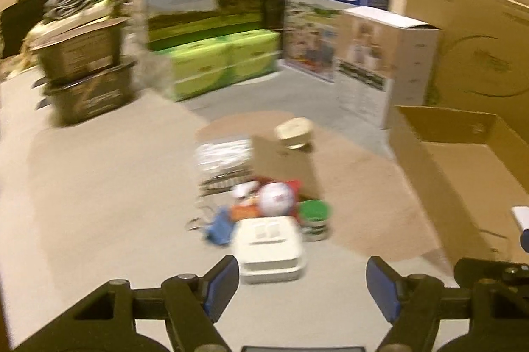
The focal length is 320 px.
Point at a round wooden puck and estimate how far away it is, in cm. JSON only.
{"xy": [294, 132], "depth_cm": 42.7}
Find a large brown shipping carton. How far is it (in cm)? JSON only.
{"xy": [507, 43], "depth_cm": 40.8}
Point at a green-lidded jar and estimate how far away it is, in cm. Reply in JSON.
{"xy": [315, 218], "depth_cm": 31.1}
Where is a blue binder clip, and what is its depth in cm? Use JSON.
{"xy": [221, 231], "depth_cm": 30.6}
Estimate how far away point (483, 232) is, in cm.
34.7
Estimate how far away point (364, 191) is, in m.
0.394
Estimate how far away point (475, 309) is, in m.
0.072
